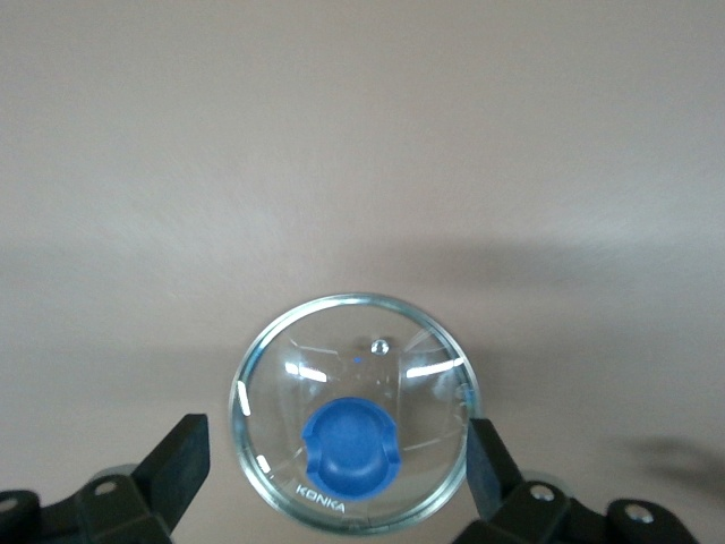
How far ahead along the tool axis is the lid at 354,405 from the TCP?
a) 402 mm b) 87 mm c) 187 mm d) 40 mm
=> b)
